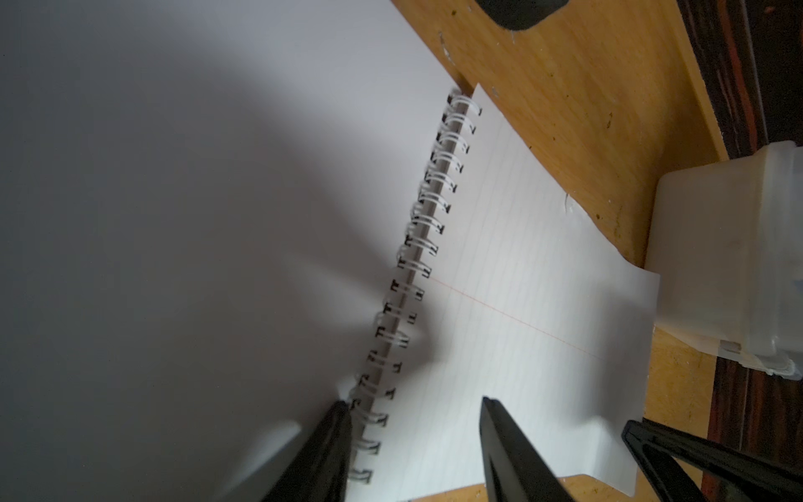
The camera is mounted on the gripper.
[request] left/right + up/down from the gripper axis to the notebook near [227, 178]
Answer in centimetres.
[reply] It's 4.8cm left and 7.1cm up in the gripper's frame.
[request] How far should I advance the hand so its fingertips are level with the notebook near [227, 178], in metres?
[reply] Roughly 0.013m ahead of the tips.
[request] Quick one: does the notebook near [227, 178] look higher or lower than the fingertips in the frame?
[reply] The notebook near [227, 178] is higher in the frame.
